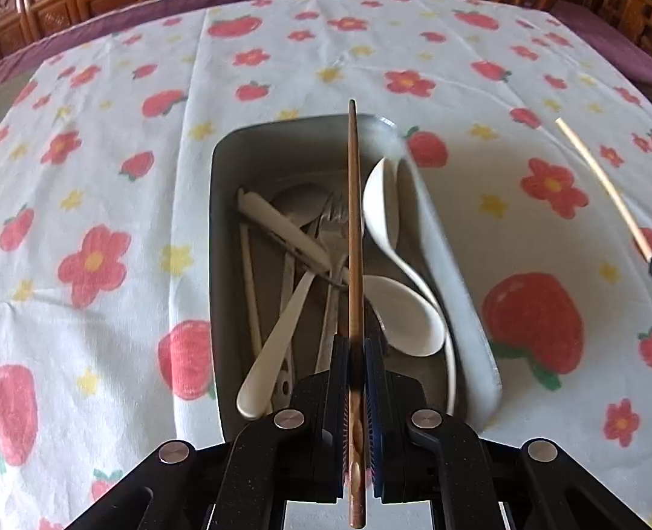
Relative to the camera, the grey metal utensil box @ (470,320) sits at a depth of 16.7 centimetres.
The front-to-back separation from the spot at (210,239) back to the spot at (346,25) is 24.7 centimetres.
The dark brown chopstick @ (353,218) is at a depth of 15.7 centimetres.
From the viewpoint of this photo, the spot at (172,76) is 37.1 centimetres away.
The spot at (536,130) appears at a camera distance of 31.9 centimetres.
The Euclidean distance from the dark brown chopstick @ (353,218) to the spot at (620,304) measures 22.8 centimetres.
